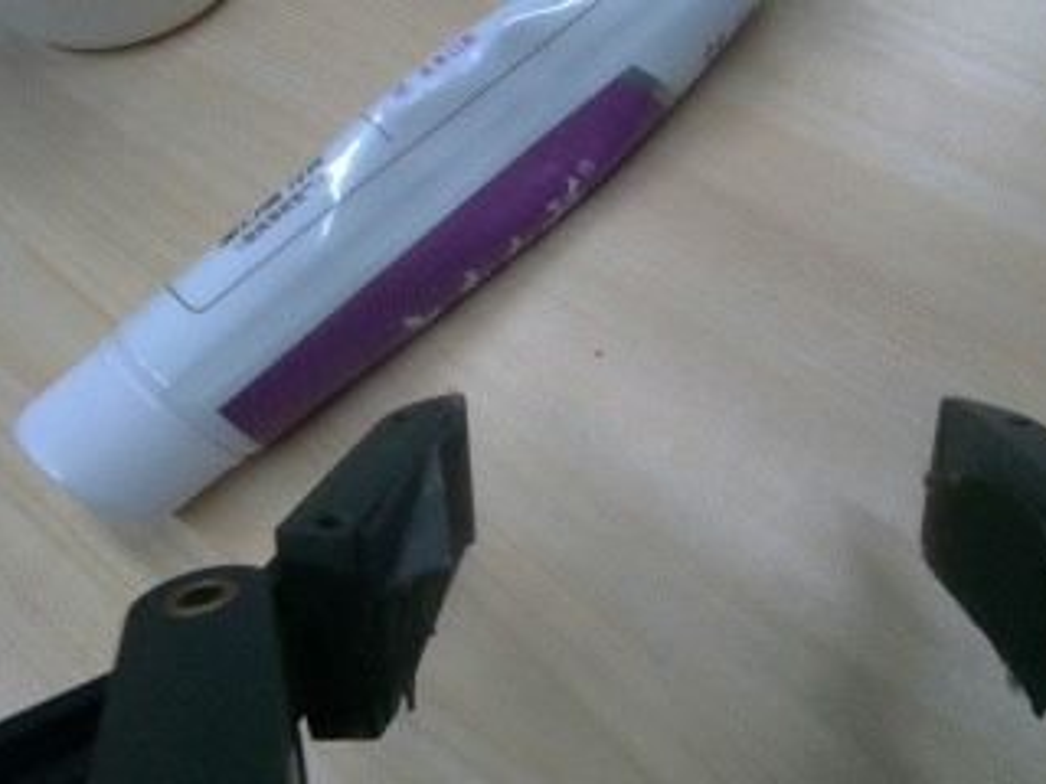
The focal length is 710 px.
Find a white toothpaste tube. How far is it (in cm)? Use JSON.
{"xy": [501, 129], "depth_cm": 13.7}
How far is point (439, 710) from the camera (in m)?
0.119
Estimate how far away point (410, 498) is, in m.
0.073
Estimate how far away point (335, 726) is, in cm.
6.6
